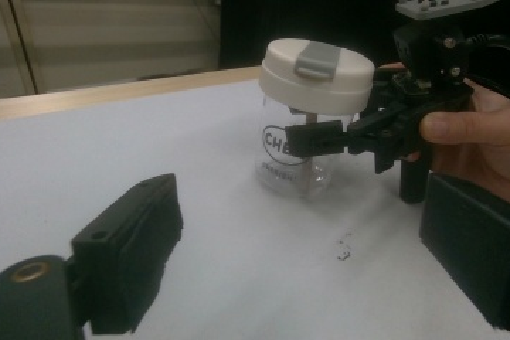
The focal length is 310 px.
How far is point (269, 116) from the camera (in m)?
0.229
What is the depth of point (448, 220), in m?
0.086
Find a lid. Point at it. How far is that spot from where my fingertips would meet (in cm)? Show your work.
Where the fingertips would meet: pixel (296, 190), depth ≈ 11.4 cm
Lid: pixel (315, 74), depth ≈ 18.8 cm
Ahead = object depth − fingertip depth = 18.8 − 11.4 = 7.4 cm
Right of the fingertips ≈ 1.8 cm
Down from the fingertips ≈ -6.6 cm
Total distance = √(ahead² + right² + down²) = √(7.4² + 1.8² + (-6.6)²) = 10.1 cm
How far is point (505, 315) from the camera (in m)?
0.069
